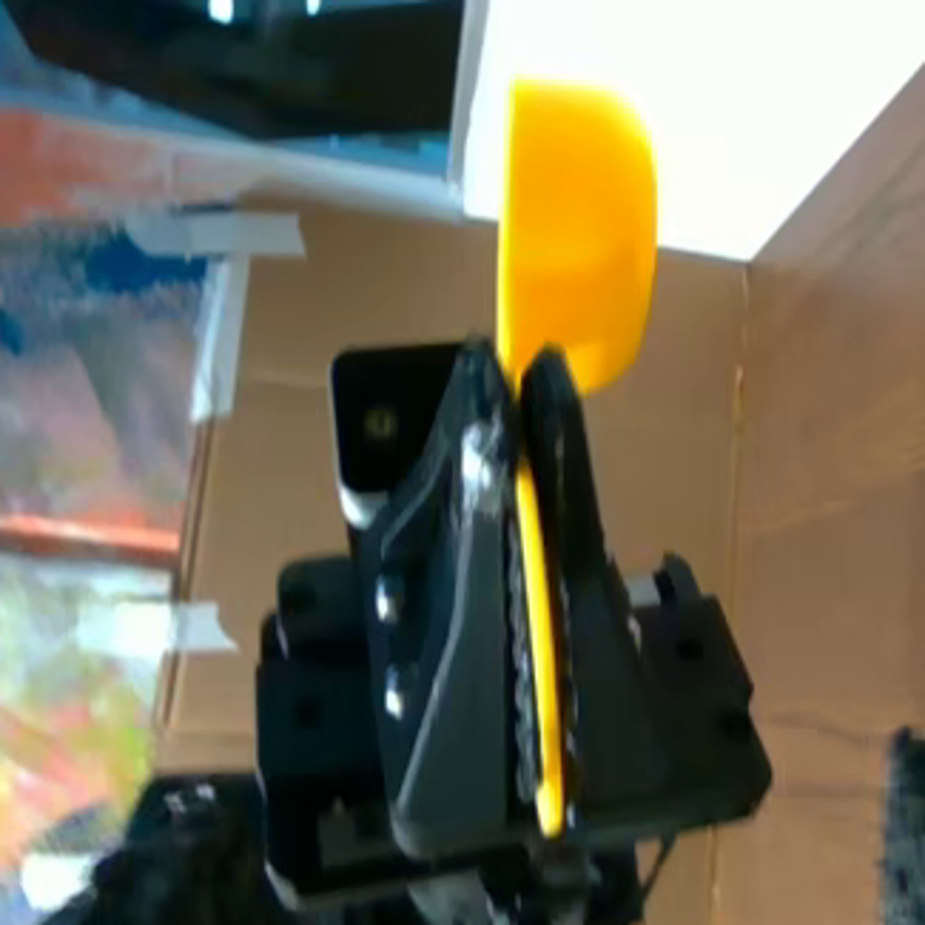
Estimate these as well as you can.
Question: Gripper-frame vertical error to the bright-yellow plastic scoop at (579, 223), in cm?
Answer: up: 4.9

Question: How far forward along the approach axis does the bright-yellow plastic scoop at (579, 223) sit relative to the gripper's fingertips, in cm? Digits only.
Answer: 9.6

